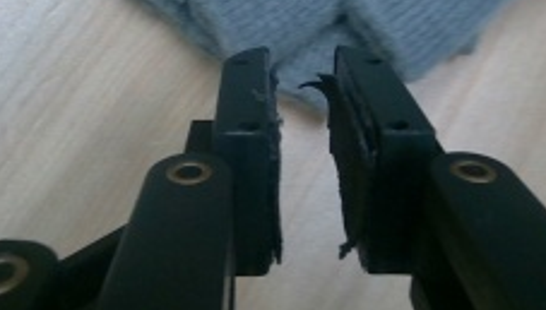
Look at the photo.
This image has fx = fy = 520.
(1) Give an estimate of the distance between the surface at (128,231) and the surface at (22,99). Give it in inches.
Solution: Best guess: 3.3 inches.
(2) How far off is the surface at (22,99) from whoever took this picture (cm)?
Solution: The camera is 13.1 centimeters from the surface at (22,99).
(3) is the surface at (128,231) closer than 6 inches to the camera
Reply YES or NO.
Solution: YES.
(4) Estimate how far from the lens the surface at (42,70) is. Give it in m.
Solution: Approximately 0.132 meters.
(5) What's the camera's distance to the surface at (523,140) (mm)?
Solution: Approximately 162 millimeters.
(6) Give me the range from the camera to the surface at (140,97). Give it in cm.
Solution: Close to 13.7 centimeters.
